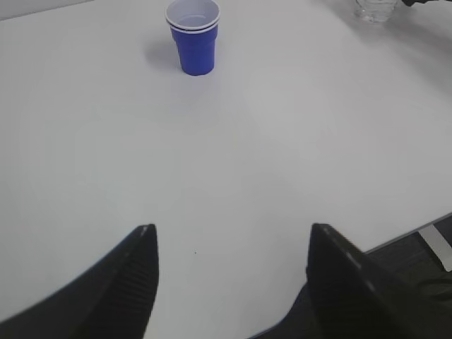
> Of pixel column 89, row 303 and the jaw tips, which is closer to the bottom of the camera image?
pixel column 89, row 303
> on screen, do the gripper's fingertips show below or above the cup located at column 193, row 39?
below
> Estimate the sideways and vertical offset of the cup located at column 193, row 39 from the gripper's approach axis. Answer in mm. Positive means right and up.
(-47, 54)
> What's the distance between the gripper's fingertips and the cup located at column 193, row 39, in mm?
377
